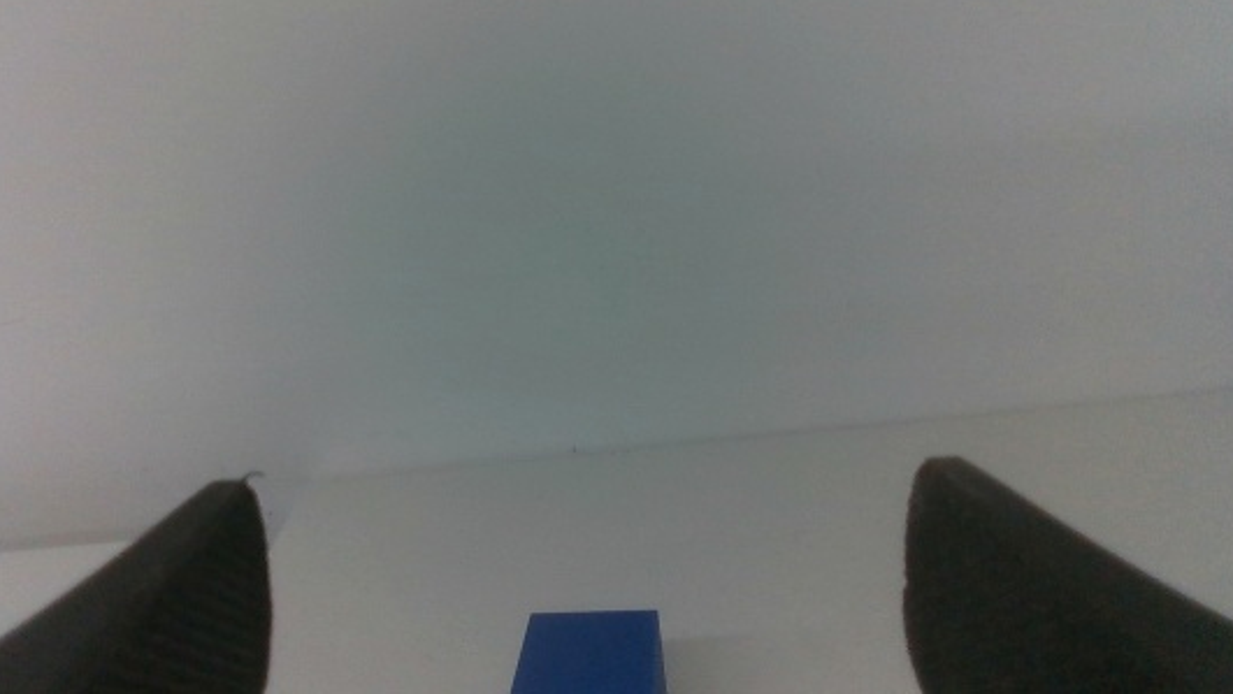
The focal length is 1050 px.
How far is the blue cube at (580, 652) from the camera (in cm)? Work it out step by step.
Actual size ≈ 5.1 cm
Edges: (521, 652), (660, 652)
Size in the image = 660 − 521 = 139 px
Depth = focal length × actual size ÷ size in the image = 1050 × 5.1 ÷ 139 = 38.5 cm
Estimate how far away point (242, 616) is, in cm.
11.0
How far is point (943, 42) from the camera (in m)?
0.58
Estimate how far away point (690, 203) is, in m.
0.61
